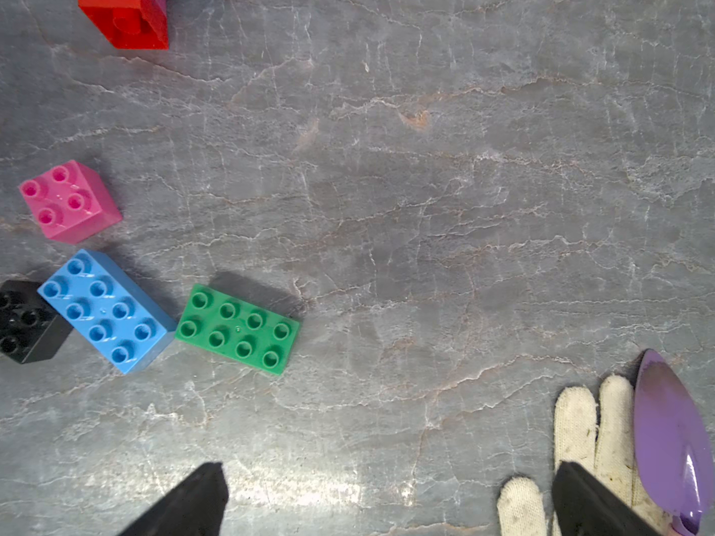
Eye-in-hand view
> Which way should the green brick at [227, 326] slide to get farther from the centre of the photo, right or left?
Left.
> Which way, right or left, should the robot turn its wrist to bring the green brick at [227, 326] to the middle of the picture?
Left.
